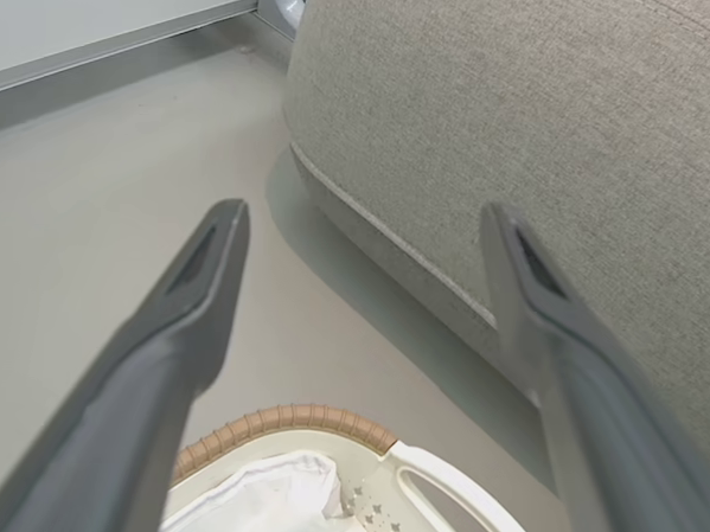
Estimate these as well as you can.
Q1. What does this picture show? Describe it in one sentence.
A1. A gripper's two grey fingers reach over a plain floor, with a cream basket with a brown ribbed handle section below and a grey fabric-covered piece of furniture to the right.

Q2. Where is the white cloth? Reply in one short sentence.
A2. The white cloth is in the cream basket.

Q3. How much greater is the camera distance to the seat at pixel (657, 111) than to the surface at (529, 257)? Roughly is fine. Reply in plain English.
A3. The difference in camera distance, the seat at pixel (657, 111) minus the surface at (529, 257), is 17 cm.

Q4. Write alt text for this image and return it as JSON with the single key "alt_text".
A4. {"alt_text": "View between two grey gripper fingers of a cream basket with white cloth inside, on a grey floor near a piece of grey upholstered furniture."}

